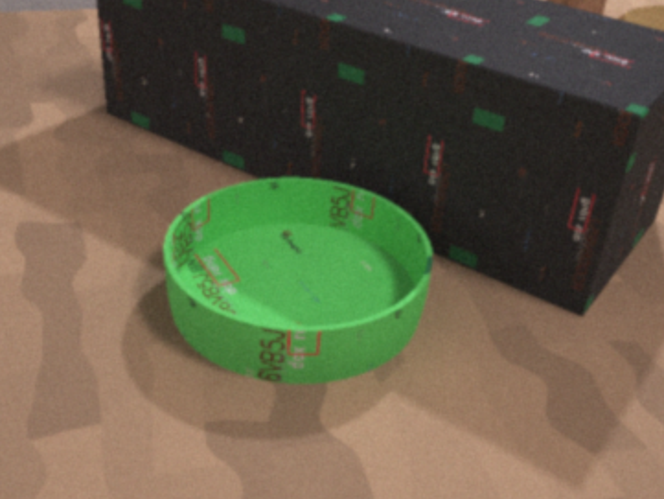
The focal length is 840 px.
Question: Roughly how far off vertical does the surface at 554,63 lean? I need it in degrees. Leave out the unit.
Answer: 90

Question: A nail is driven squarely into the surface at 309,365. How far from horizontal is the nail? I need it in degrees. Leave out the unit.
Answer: 5

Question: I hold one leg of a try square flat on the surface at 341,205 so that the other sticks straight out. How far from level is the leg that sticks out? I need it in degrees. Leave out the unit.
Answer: 2

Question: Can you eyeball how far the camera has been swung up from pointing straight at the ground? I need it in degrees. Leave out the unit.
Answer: 56

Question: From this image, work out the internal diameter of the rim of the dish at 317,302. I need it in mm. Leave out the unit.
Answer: 86

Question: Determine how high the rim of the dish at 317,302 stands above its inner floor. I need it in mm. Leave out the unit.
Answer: 19

